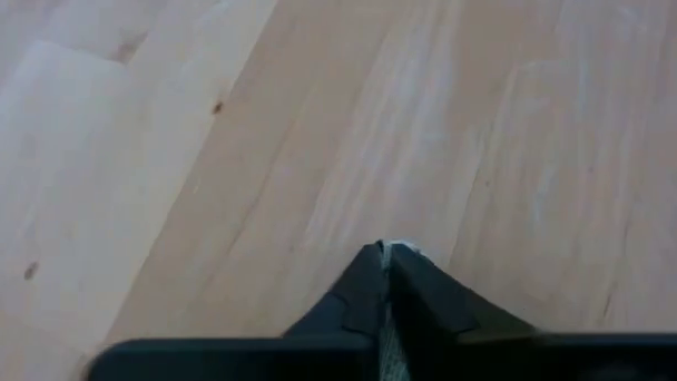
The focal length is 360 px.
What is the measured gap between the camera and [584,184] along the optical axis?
0.106 metres

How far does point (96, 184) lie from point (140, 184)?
1.7 cm

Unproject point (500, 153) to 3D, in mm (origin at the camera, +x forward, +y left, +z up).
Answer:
(112, -51, 12)

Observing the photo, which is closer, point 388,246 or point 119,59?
point 388,246

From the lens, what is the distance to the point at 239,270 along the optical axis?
113mm

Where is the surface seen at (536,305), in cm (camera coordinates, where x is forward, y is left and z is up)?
(10.0, -5.6, -3.3)

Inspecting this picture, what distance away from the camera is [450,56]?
122mm

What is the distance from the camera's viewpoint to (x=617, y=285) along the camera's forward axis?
9.9cm

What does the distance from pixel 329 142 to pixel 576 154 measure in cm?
7.8

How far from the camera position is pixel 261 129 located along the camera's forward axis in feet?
0.406

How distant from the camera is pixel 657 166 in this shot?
105 mm

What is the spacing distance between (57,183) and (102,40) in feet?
0.189

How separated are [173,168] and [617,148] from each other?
0.470 feet

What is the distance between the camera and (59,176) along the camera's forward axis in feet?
0.423

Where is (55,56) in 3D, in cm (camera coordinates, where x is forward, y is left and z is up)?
(14.2, 11.0, 5.2)

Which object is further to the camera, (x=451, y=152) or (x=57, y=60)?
(x=57, y=60)

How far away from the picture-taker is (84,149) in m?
0.130

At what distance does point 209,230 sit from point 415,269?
68mm

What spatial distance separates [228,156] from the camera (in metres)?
0.123

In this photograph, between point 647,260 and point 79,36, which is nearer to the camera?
point 647,260

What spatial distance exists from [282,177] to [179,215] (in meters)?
0.036
